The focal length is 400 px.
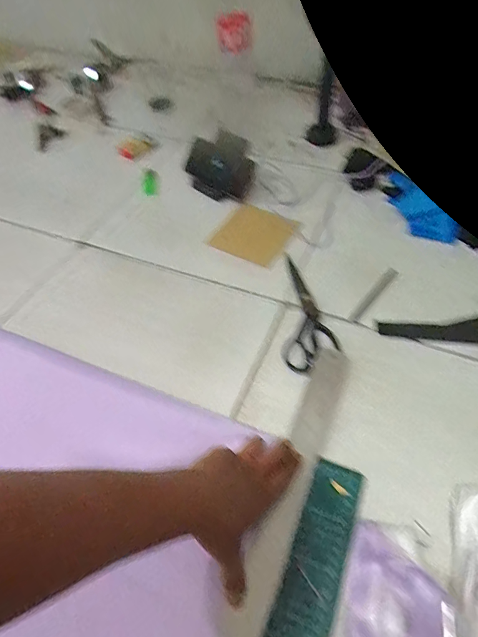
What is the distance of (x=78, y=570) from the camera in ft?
0.831

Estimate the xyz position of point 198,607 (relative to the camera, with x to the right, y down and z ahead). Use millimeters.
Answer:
(-39, 277, 388)

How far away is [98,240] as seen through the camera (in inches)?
31.20

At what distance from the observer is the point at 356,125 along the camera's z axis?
0.964 metres

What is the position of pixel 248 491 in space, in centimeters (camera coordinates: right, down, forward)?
(0.9, 17.6, 41.1)

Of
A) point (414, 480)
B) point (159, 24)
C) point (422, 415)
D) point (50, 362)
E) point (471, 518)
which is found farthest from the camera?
point (159, 24)

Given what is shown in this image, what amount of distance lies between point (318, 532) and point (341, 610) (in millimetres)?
69

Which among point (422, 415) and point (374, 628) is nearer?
point (374, 628)

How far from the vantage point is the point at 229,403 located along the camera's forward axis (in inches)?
21.43

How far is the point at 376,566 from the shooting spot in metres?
0.398

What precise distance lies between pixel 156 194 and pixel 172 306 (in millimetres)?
297

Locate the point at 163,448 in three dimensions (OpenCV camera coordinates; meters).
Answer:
(-0.095, 0.164, 0.512)

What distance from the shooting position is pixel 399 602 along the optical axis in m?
0.377

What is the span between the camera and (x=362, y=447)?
0.493 m

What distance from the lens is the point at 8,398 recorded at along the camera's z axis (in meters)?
0.591

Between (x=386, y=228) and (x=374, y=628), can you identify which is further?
(x=386, y=228)

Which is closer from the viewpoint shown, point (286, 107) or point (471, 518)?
point (471, 518)

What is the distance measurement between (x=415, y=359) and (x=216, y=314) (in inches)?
12.09

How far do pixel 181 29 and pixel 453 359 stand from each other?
1210 millimetres

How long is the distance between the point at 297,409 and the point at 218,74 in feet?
2.988

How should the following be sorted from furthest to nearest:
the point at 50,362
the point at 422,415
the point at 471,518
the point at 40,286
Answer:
the point at 40,286 → the point at 50,362 → the point at 422,415 → the point at 471,518

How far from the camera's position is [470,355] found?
1.875ft

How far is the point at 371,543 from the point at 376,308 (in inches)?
12.92
